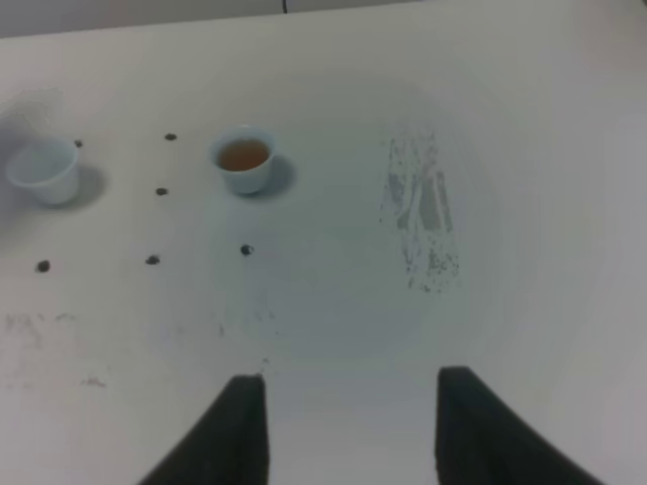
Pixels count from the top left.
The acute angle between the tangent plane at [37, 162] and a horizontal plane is 46 degrees.
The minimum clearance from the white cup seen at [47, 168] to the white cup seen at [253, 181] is 4.1in.
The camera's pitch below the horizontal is 49 degrees.
